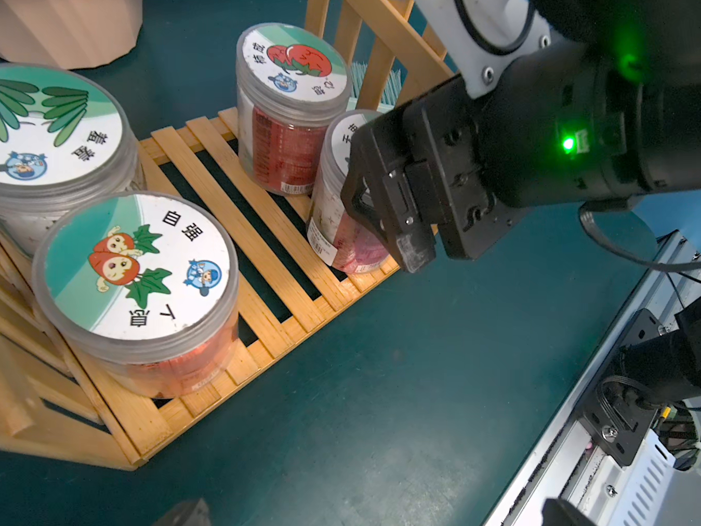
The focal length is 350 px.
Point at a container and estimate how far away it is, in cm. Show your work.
Location: (295, 83)
Opposite edges: (238, 108), (345, 108)
Apparent size = 345 − 238 = 107 px
Actual size ≈ 7.8 cm
Depth = focal length × actual size ÷ apparent size = 350 × 7.8 ÷ 107 = 25.5 cm
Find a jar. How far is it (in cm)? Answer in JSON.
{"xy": [25, 135], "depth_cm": 16.9}
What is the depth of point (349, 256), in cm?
28.2
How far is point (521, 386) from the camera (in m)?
0.338
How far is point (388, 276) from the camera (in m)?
0.331
